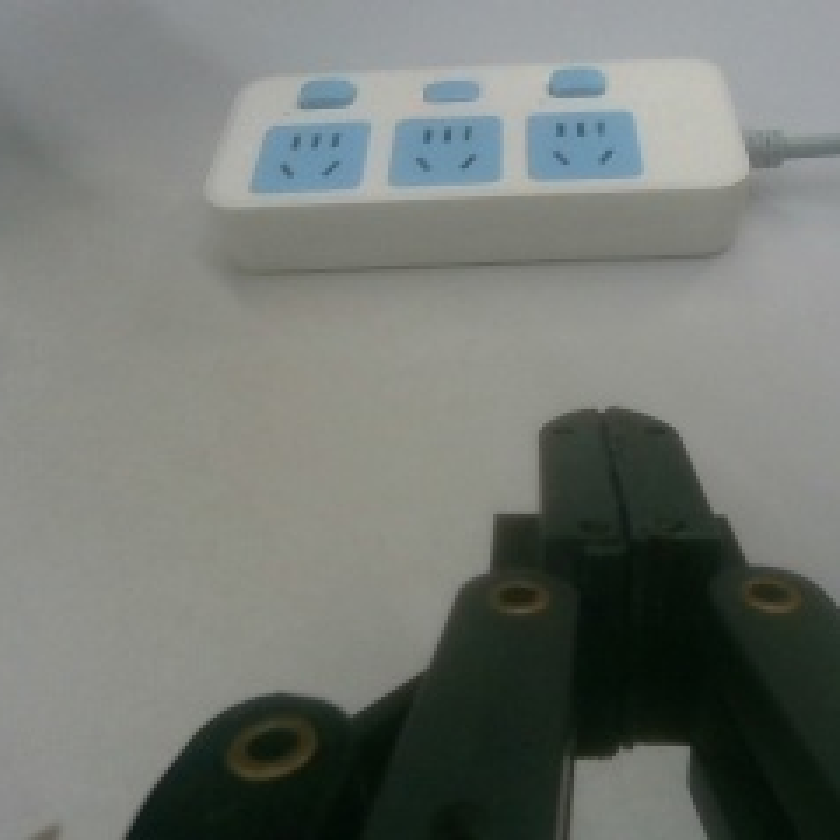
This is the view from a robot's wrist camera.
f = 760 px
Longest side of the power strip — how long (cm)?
16.6

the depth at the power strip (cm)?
23.4

